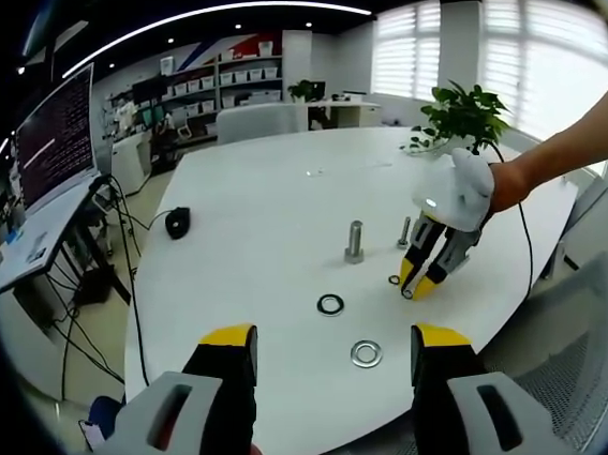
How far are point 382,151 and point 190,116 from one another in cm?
448.1

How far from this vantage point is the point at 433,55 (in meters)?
2.068

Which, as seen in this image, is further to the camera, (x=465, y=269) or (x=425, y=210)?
(x=465, y=269)

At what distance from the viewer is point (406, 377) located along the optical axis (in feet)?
0.631

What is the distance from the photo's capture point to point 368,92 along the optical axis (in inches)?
142.02

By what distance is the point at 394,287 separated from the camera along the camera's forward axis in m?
0.302

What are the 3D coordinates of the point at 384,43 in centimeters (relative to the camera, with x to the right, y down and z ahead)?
(130.1, -325.4, 280.8)

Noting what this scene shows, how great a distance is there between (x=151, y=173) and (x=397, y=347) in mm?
4047

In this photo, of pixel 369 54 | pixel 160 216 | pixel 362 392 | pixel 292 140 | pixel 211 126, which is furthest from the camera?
pixel 211 126

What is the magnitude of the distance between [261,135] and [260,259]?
913 mm

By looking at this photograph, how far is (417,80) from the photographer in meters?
2.539

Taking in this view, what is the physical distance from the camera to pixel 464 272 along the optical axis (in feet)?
1.003

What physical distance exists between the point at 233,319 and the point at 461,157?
320 millimetres

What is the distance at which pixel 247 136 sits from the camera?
1084mm

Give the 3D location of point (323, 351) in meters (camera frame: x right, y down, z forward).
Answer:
(0.019, 0.144, 0.234)

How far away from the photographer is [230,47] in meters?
3.446

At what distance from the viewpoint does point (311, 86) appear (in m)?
3.042

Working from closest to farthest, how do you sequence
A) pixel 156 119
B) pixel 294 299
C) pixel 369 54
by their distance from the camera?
1. pixel 294 299
2. pixel 156 119
3. pixel 369 54

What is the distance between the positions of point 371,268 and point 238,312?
20.9 cm

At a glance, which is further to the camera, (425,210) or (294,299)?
(294,299)

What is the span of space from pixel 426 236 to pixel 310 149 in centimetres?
70.7

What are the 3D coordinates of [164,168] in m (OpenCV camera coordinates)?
(-2.391, -0.984, 3.238)

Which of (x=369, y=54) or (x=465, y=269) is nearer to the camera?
(x=465, y=269)
